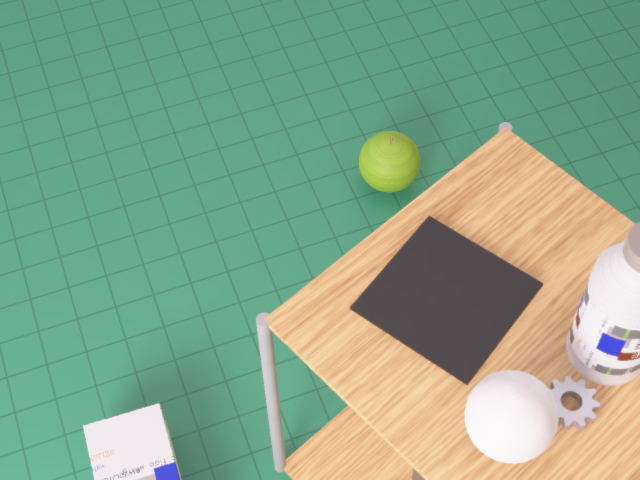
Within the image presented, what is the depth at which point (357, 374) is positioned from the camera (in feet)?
2.302

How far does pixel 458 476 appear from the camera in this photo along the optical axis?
2.170 feet

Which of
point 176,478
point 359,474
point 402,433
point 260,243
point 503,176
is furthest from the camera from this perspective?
point 260,243

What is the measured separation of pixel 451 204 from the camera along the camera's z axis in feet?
2.552

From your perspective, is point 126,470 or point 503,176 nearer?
point 503,176

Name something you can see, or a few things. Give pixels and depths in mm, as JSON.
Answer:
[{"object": "gear", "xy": [581, 397], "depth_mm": 681}]

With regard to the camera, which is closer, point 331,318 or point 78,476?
point 331,318

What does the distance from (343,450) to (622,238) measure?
333 millimetres

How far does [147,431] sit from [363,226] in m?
0.324

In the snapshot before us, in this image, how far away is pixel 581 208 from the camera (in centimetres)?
77.4

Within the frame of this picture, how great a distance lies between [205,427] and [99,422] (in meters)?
0.107

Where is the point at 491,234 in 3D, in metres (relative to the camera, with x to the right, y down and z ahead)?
(0.124, -0.004, 0.763)

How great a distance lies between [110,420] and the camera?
2.976 ft

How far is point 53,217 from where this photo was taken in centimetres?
110.4

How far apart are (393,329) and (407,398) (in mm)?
50

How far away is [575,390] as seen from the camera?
684 mm

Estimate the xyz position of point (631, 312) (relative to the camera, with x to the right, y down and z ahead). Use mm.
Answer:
(182, 42, 619)

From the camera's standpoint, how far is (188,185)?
1.125 meters
